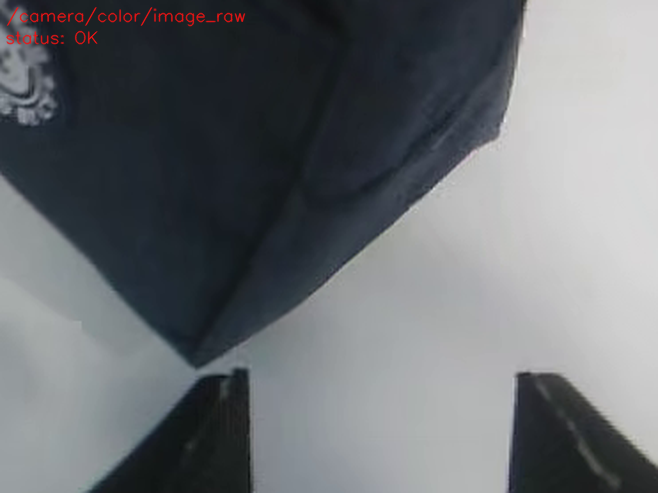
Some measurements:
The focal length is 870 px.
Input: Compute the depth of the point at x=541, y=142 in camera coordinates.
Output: Its depth is about 31.0cm.
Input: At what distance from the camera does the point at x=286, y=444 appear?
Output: Roughly 28.0cm.
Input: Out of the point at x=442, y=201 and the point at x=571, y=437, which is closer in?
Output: The point at x=571, y=437 is closer to the camera.
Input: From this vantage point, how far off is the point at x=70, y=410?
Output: Around 27.7cm.
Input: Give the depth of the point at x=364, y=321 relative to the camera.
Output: The point at x=364, y=321 sits about 29.1cm away.
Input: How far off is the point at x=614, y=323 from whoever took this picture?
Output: Around 29.8cm.
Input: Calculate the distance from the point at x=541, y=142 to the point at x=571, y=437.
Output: Roughly 22.8cm in a straight line.
